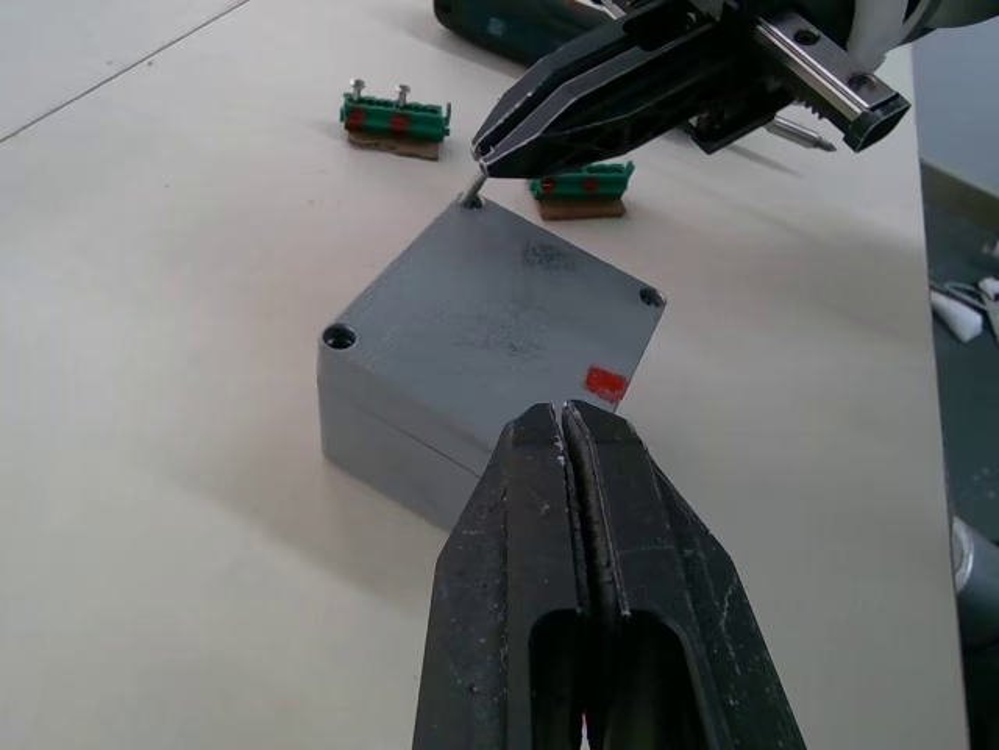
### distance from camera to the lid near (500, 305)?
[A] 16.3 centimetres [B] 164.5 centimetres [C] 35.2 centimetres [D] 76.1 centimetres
[A] 16.3 centimetres

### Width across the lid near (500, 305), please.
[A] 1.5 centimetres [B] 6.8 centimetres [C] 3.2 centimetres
[B] 6.8 centimetres

